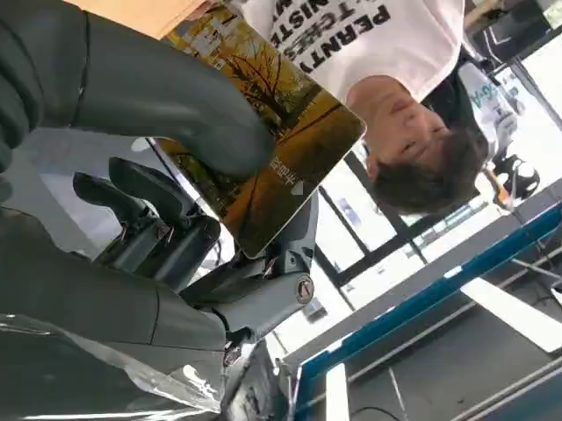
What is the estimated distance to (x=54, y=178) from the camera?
2.40m

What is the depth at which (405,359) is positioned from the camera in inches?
145.06

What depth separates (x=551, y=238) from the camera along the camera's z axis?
349.6 centimetres

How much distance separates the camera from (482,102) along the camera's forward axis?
1.78 meters

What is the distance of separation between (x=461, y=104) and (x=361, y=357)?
9.409 ft

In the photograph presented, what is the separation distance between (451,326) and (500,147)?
2.47 metres

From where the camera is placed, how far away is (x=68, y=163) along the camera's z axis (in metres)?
2.36

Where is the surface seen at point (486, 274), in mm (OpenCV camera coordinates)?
(1934, 600, 3617)

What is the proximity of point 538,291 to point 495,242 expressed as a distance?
536mm

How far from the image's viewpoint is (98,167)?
2.68m

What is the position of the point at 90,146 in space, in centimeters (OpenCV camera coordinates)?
(-121.5, -41.2, 237.9)

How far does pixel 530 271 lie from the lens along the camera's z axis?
3.59 meters

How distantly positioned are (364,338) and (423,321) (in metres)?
0.60

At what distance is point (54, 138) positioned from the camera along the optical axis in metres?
2.07

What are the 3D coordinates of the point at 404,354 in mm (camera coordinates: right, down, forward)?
(1206, 1419, 3745)

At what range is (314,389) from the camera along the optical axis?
12.372 ft
